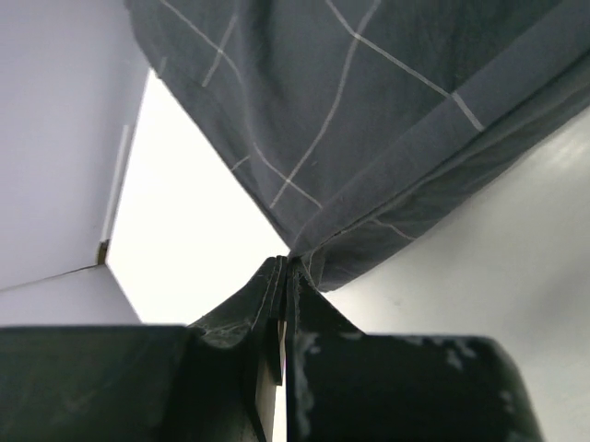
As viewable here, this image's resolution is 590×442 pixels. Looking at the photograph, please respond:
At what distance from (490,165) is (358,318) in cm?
10.1

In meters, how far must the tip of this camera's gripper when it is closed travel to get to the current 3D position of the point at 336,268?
0.044

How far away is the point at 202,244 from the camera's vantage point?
0.915 ft

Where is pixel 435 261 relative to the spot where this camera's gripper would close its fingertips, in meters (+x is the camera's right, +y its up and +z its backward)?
(0.066, -0.001, -0.011)

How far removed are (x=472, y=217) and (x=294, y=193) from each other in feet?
0.328

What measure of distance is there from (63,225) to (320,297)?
0.399 metres

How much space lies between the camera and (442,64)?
0.500 feet

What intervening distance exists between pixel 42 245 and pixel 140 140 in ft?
0.637

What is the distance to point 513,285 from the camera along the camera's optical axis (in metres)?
0.137

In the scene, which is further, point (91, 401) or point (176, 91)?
point (176, 91)

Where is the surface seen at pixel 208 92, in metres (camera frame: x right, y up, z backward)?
(-0.060, 0.088, -0.240)

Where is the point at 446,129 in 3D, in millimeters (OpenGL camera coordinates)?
(59, 38, -145)

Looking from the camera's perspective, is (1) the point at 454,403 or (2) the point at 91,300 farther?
(2) the point at 91,300

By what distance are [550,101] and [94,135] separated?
14.24 inches

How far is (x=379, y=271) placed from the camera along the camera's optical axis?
0.184m

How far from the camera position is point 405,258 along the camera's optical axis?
17.4 centimetres

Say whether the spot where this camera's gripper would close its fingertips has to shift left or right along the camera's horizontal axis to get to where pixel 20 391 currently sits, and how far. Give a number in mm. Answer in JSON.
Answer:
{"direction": "left", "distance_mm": 19}

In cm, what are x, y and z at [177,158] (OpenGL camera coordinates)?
(-9.4, 5.1, -27.8)

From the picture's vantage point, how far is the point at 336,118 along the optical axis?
19.2 centimetres

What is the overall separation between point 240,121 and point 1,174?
237 millimetres

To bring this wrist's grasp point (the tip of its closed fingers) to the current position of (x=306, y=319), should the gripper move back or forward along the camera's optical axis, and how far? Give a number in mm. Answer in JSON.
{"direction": "back", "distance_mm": 67}

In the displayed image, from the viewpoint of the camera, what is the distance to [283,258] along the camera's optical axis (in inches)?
5.43

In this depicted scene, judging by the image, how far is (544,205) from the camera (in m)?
0.133

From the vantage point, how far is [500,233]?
0.144 meters

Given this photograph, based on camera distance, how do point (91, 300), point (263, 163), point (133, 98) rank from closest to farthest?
point (263, 163) → point (133, 98) → point (91, 300)

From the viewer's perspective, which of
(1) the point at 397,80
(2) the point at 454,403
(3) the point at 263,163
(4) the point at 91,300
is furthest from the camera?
(4) the point at 91,300

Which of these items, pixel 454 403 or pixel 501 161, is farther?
pixel 501 161
